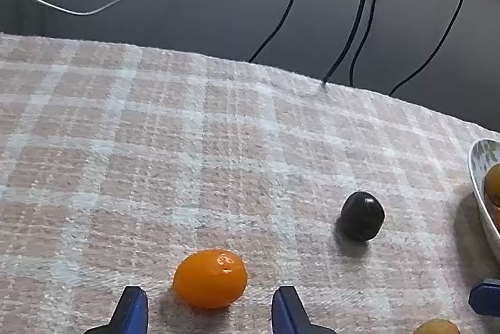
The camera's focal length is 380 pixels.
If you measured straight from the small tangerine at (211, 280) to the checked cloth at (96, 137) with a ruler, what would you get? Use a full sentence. From the small tangerine to the checked cloth it is 10.7 cm.
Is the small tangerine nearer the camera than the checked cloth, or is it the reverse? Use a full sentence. Of the small tangerine and the checked cloth, the shallower in depth is the small tangerine.
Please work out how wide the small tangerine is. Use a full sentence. The true width of the small tangerine is 2.9 cm.
